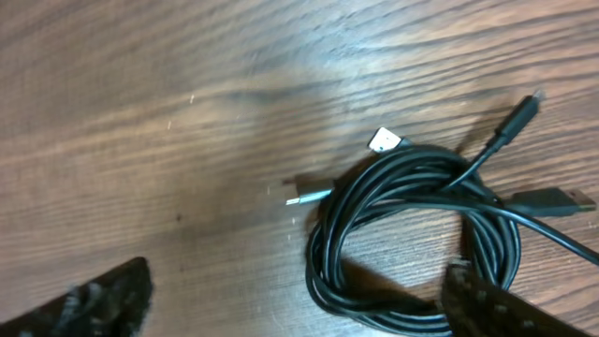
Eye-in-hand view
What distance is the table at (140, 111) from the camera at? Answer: 0.165 metres.
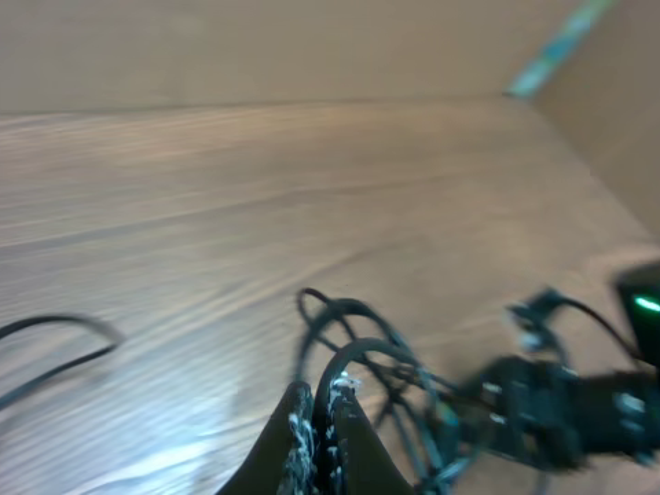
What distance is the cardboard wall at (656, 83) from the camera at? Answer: 0.772 metres.
